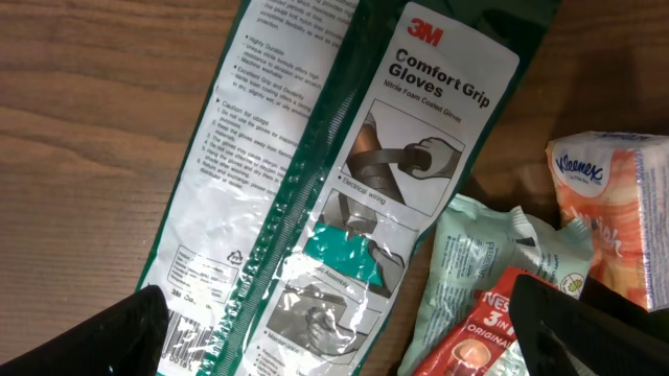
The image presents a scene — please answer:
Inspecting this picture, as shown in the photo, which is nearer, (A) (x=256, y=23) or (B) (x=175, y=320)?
(A) (x=256, y=23)

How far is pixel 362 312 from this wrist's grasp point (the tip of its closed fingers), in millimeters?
88

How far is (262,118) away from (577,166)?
153mm

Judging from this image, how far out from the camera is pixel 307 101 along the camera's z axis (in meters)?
0.17

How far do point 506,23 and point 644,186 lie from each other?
0.296ft

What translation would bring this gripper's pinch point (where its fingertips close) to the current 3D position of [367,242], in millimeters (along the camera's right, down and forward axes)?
(18, -7, 75)

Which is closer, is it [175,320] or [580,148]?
[580,148]

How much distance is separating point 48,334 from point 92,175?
107 mm

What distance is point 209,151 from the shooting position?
0.565 feet

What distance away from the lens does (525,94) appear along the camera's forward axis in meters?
0.18

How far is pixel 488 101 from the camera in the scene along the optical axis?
159mm

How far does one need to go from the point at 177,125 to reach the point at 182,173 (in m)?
0.03

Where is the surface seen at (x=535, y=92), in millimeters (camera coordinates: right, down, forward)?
(107, -49, 177)

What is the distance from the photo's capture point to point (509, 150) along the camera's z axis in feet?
0.60

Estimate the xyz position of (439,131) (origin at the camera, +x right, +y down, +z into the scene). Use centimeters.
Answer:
(5.1, -2.6, 15.8)

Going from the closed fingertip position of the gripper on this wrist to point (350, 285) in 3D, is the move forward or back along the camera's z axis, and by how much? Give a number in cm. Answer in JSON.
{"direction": "forward", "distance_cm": 8.0}

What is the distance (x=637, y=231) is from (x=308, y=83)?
15.6 cm

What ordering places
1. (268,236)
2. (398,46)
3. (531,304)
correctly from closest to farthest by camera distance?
(531,304), (398,46), (268,236)

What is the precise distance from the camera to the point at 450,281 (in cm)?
17.3

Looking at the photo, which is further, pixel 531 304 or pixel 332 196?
pixel 332 196

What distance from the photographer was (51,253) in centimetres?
19.5

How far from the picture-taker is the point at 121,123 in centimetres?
18.0

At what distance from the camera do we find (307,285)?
0.588 ft

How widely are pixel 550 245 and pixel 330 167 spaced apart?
0.12 meters

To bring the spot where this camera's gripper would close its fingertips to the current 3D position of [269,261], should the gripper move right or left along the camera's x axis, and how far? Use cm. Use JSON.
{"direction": "left", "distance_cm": 3.3}

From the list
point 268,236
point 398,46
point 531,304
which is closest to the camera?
point 531,304

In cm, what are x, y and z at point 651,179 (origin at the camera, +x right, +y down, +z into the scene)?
(12.7, -0.3, 13.4)
